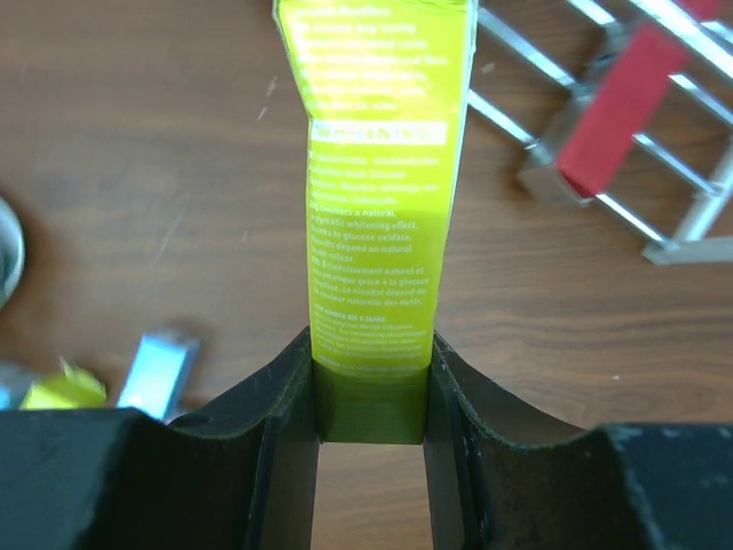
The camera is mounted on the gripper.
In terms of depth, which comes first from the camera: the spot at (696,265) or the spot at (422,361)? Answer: spot at (422,361)
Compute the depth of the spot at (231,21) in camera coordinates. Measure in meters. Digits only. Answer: 0.351
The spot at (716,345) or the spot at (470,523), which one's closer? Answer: spot at (470,523)
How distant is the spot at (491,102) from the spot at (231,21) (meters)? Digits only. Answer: 0.217
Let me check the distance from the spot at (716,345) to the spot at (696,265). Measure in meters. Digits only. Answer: 0.075
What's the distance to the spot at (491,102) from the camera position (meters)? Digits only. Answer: 0.367
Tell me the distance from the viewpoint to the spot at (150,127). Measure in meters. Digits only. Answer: 0.349
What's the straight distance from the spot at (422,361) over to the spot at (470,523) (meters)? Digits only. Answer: 0.045
